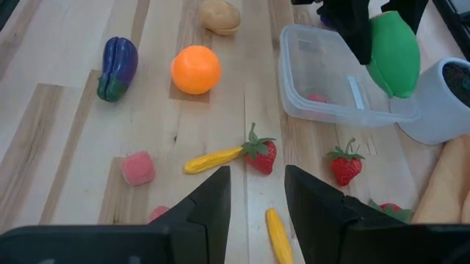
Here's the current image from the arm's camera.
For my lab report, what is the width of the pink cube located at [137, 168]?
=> Approximately 2.5 cm
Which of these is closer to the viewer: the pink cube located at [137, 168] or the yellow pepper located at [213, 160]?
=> The pink cube
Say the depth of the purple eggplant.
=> Approximately 24.5 cm
